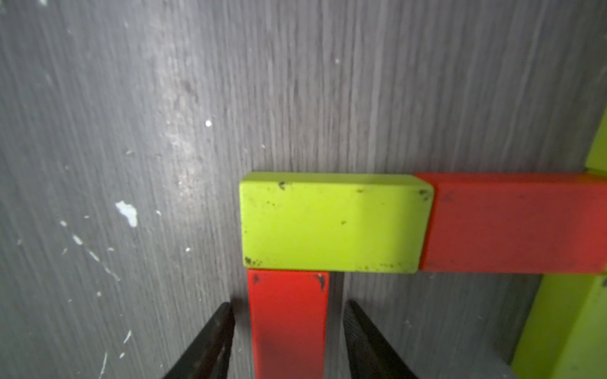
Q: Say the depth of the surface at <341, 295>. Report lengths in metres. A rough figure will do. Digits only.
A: 0.09
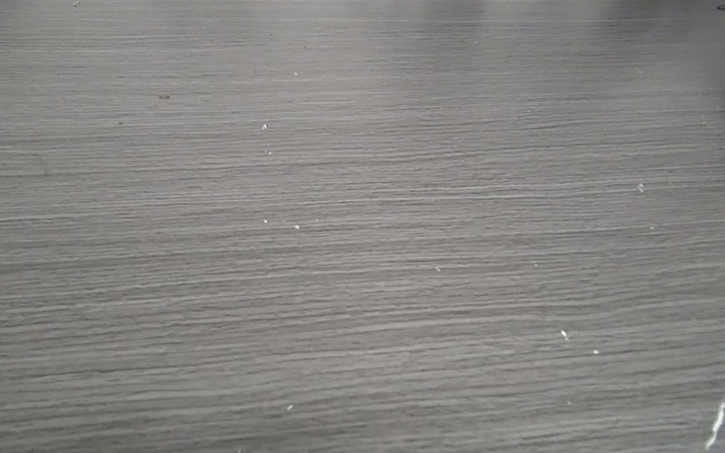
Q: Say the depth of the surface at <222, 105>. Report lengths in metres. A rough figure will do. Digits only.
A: 0.28
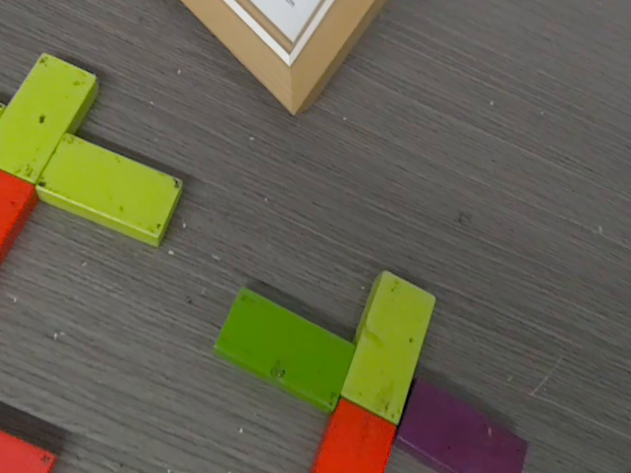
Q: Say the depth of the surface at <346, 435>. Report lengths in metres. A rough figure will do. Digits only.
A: 0.29
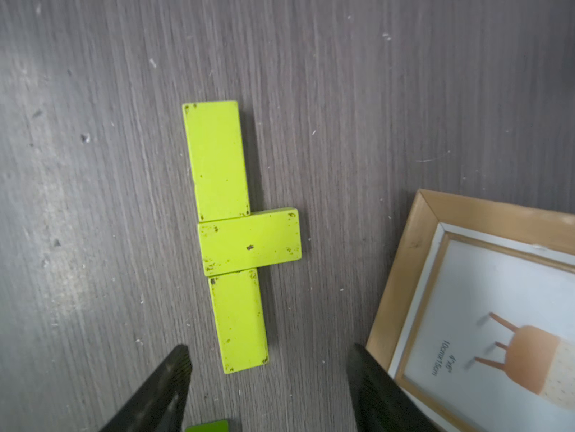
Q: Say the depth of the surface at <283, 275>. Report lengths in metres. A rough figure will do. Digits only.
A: 0.16
